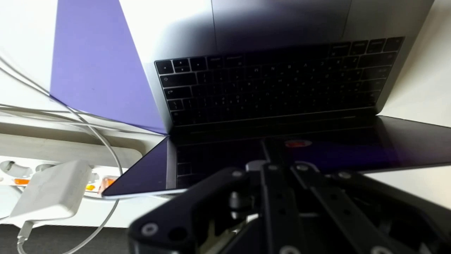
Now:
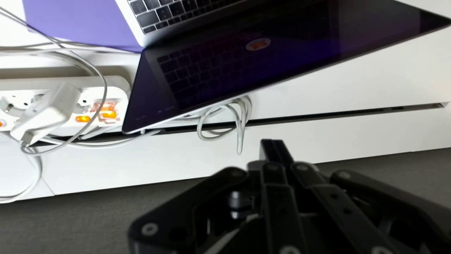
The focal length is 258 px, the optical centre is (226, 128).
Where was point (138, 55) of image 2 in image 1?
[161, 137]
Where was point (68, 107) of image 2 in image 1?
[77, 199]
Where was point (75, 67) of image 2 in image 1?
[90, 134]
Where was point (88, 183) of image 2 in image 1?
[74, 221]
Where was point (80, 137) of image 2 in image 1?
hidden
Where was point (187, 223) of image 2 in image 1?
on the gripper
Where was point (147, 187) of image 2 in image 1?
hidden
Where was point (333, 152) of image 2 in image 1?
hidden
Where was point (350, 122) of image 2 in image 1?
hidden
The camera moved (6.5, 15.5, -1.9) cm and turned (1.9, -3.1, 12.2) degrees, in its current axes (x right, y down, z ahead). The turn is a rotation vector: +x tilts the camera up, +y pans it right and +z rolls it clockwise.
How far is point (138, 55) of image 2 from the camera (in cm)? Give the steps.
Same point in image 1: (161, 137)
Lens distortion: small
Corrected for the turn = (161, 137) rotated by (-1.9, 3.1, -12.2) degrees = (180, 157)
Shift in y = 157 − 55 = 102 px
Pixels from centre = 157 − 128 = 29 px
Depth = (focal length × move down − pixels from centre × move ahead) / shift = (258 × 15.5 − 29 × (-1.9)) / 102 = (3999 − (-55.1)) / 102 = 4054.1 / 102 = 39.7 cm
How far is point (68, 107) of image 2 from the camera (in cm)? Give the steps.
Same point in image 1: (77, 199)
Lens distortion: small
Corrected for the turn = (77, 199) rotated by (-1.9, 3.1, -12.2) degrees = (112, 234)
Shift in y = 234 − 107 = 127 px
Pixels from centre = 234 − 128 = 106 px
Depth = (focal length × move down − pixels from centre × move ahead) / shift = (258 × 15.5 − 106 × (-1.9)) / 127 = (3999 − (-201.4)) / 127 = 4200.4 / 127 = 33.1 cm
